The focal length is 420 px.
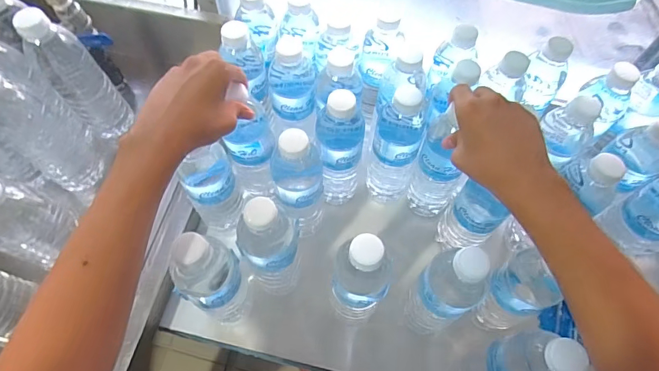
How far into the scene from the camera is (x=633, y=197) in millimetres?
500

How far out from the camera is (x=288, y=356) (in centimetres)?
53.4

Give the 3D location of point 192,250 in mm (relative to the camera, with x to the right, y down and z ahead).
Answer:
(-123, 58, 378)

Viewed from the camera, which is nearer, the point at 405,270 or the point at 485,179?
the point at 485,179

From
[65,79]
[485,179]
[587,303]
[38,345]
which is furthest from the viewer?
[65,79]

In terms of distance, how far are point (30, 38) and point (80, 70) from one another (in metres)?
0.06

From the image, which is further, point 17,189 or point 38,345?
point 17,189

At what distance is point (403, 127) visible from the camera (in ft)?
1.65

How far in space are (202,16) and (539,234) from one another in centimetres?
54.8

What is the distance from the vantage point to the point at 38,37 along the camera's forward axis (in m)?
0.46

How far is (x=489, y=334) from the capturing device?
54.3cm

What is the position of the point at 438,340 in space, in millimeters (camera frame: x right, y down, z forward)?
(141, 200, 542)

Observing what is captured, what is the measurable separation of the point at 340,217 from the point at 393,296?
0.14 metres

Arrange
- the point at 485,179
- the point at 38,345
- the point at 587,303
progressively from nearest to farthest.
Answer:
the point at 38,345 → the point at 587,303 → the point at 485,179

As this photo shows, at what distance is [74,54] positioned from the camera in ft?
1.64

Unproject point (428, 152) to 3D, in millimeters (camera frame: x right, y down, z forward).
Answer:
(121, -40, 513)

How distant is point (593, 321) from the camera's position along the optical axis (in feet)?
1.01

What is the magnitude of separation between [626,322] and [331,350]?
1.113ft

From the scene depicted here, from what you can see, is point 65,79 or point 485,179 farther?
point 65,79

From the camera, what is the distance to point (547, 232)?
33.5 cm

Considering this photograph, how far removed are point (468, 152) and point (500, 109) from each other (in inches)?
1.86

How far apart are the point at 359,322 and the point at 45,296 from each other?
0.36 metres

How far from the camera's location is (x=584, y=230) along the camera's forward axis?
0.32 m
